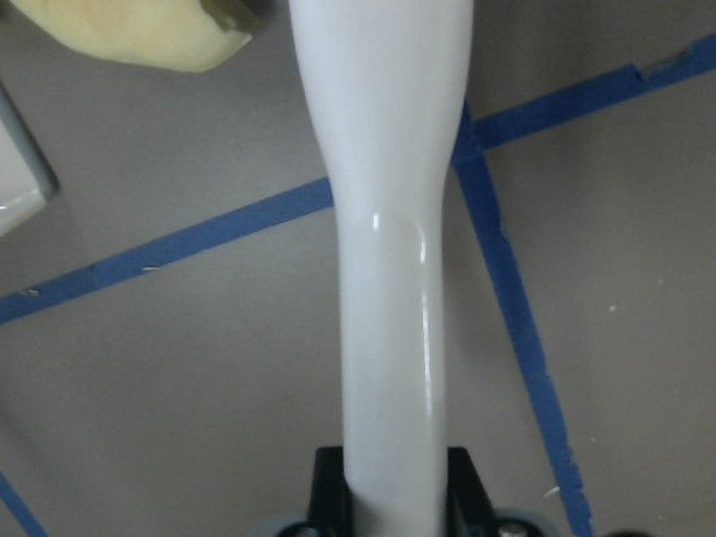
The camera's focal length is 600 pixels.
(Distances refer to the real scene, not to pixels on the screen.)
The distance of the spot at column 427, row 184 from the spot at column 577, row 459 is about 16.4 cm.
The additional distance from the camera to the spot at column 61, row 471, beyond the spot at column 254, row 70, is 7.5 cm.
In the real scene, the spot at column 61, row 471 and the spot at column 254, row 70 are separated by 19.5 cm, point to point.
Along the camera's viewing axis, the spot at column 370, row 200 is 12.2 cm out.
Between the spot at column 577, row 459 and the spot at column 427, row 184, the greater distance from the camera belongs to the spot at column 577, row 459.
